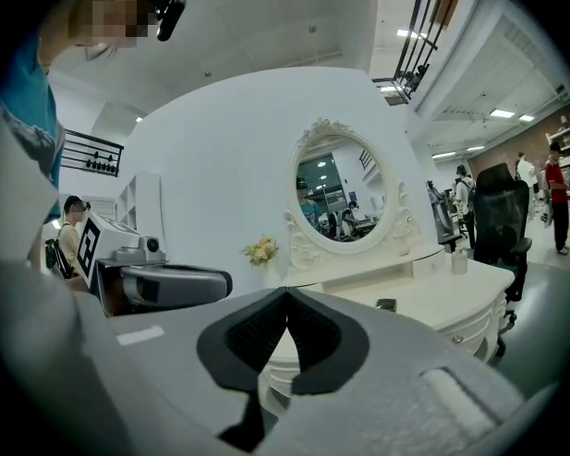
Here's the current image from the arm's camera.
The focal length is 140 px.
lens-to-spot at pixel (173, 229) distance (millimetres):
1032
the spot at pixel (359, 150) depth (from camera) (millimetres):
617
viewer distance to the spot at pixel (402, 157) (millimetres):
536
depth of the spot at pixel (244, 189) (millimetres):
800
the spot at pixel (289, 132) camera distance (millimetres):
695
depth to the spot at pixel (316, 152) (millimetres):
674
